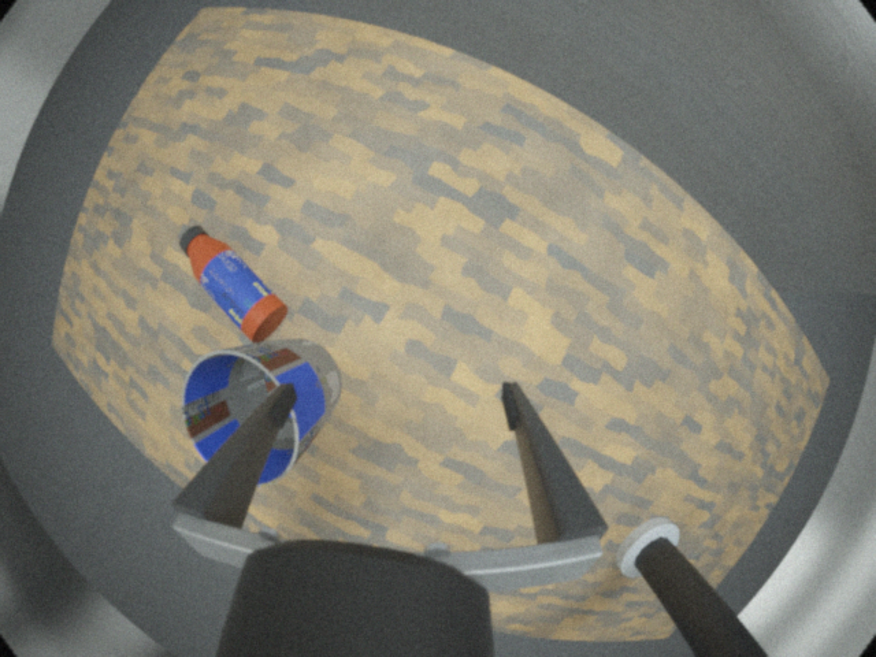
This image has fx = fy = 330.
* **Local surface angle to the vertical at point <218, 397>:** 2 deg
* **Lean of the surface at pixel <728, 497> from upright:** 90 deg
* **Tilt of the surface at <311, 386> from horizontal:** 88 deg
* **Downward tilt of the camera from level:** 85 deg
